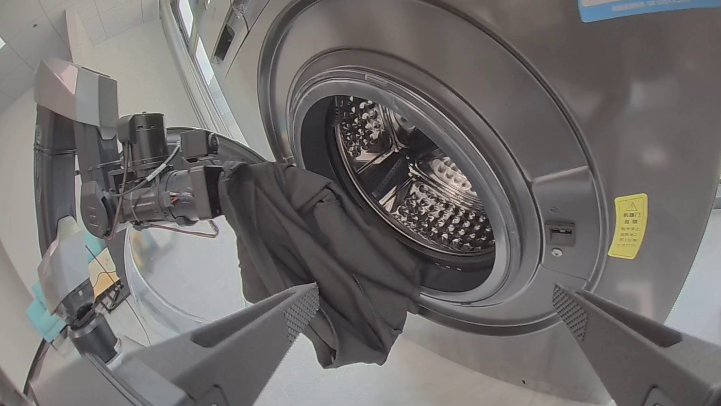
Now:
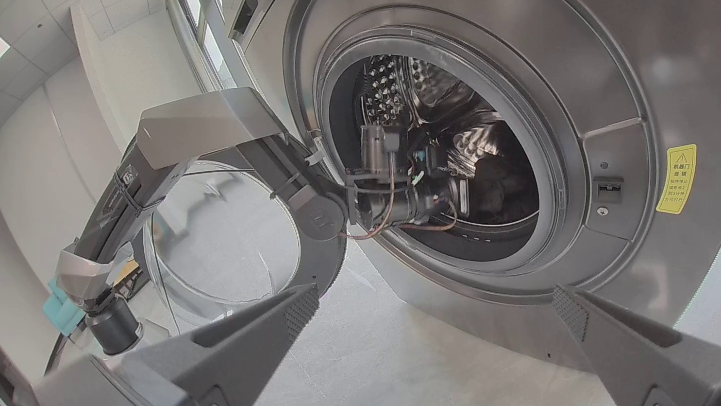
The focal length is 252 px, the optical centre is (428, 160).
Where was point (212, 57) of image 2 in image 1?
[203, 70]
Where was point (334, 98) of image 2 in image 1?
[305, 130]
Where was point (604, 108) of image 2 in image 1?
[550, 155]
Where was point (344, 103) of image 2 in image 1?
[318, 132]
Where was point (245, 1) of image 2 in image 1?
[224, 29]
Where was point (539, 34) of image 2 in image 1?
[483, 83]
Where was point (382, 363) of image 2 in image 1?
[360, 386]
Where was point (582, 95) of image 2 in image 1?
[528, 143]
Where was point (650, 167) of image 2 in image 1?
[600, 213]
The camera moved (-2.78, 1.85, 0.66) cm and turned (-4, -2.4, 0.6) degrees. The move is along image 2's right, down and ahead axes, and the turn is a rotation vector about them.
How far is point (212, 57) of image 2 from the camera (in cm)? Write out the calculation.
Match in image 1: (203, 70)
Lens distortion: too large to triangulate
Depth by eye ≈ 242.4 cm
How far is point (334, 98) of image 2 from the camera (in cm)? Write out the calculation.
Match in image 1: (305, 130)
Lens distortion: too large to triangulate
Depth by eye ≈ 29.9 cm
